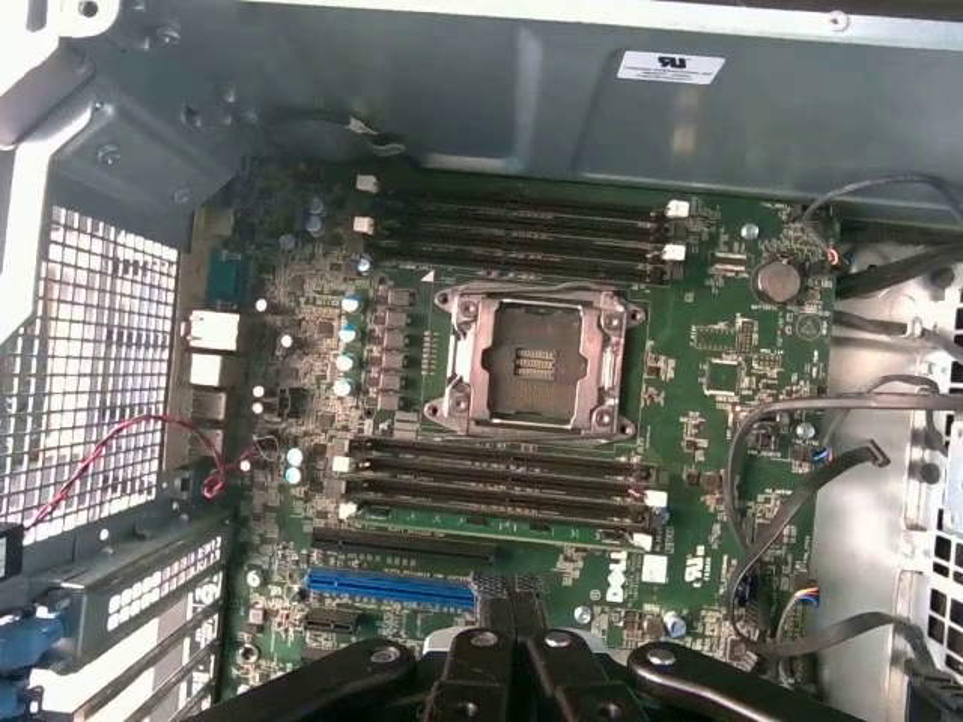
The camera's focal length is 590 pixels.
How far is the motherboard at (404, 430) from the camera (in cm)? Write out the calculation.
True size: about 25.0 cm
Edge pixels: (223, 430), (730, 430)
Size in the image = 730 - 223 = 507 px
Depth = focal length * true size / size in the image = 590 * 25.0 / 507 = 29.1 cm
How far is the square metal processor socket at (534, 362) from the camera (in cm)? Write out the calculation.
True size: about 7.2 cm
Edge pixels: (532, 434), (537, 287)
Size in the image = sqrt((537 - 532)^2 + (434 - 287)^2) = 147 px
Depth = focal length * true size / size in the image = 590 * 7.2 / 147 = 28.9 cm
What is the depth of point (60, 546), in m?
0.205
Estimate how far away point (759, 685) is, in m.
0.091
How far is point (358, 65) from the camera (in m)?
0.204
